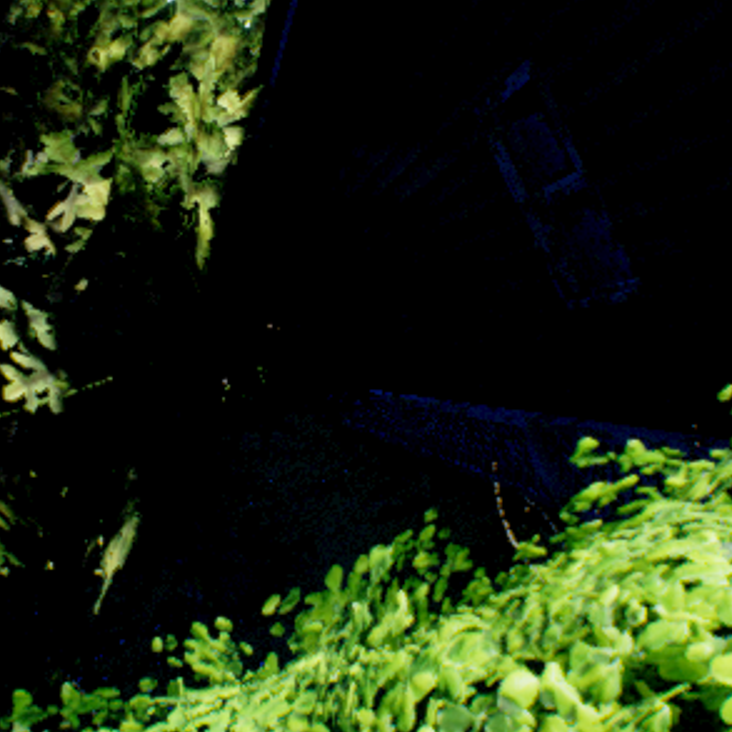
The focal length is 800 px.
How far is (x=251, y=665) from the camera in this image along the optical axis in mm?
7585

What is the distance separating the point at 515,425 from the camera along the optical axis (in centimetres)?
851

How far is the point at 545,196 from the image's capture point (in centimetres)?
563

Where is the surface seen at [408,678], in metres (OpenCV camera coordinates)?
(0.05, 0.52, 1.48)

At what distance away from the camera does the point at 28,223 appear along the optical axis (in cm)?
674

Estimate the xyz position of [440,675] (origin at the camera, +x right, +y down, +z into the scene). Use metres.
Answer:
(0.11, 0.50, 1.45)

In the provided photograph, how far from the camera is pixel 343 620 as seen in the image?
7.65 ft

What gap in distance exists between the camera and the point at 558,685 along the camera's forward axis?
1326mm

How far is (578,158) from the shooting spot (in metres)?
4.95

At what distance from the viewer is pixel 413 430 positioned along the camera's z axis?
12845 millimetres

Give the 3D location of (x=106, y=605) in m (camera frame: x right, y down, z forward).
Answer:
(-3.88, 3.42, 11.70)

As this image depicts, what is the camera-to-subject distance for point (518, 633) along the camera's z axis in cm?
205
